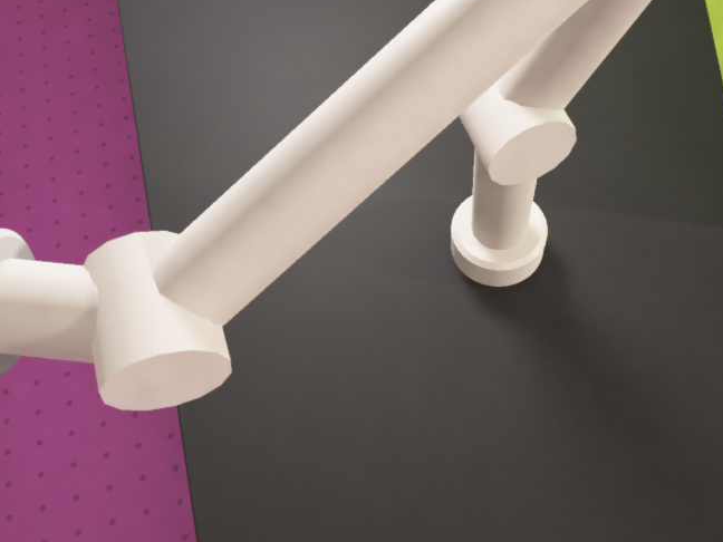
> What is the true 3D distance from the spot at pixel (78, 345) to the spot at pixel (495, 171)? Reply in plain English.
It comes to 24.9 cm.
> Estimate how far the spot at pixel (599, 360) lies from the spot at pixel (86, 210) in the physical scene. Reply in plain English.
It comes to 123.4 cm.
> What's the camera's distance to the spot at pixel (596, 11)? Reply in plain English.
35.8 cm, roughly.
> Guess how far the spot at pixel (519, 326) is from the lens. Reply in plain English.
Roughly 54.6 cm from the viewpoint.
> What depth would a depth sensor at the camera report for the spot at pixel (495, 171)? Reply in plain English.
42.5 cm or so.
